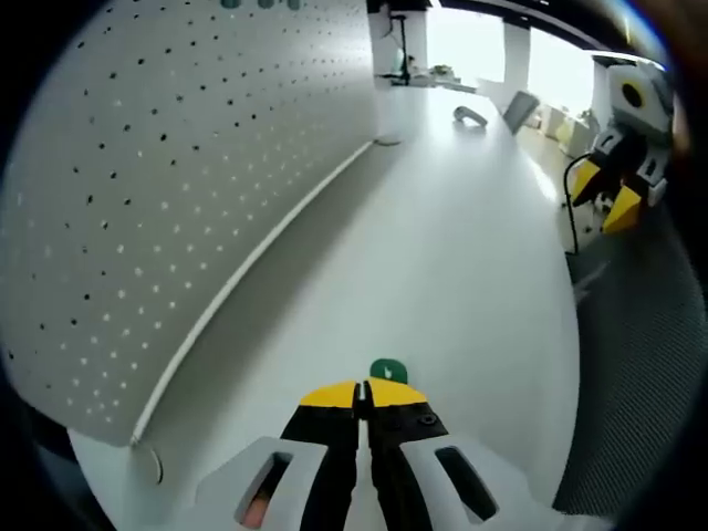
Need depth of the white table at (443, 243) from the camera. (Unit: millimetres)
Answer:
257
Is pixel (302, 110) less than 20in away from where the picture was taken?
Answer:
Yes.
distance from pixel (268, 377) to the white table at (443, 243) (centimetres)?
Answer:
22.8
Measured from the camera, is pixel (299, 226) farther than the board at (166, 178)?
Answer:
Yes.
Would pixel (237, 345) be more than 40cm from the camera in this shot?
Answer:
No.
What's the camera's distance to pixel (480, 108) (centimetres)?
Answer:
82.0
